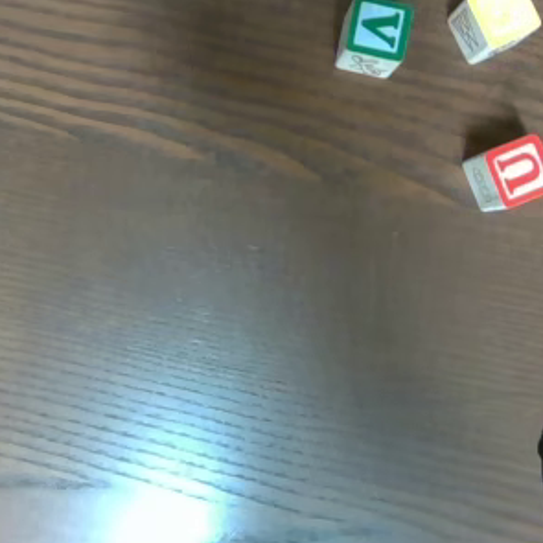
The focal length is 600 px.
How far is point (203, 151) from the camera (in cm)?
32.4
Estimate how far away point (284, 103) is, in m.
0.326
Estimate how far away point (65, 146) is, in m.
0.323
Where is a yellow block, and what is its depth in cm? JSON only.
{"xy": [499, 2], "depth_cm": 29.9}
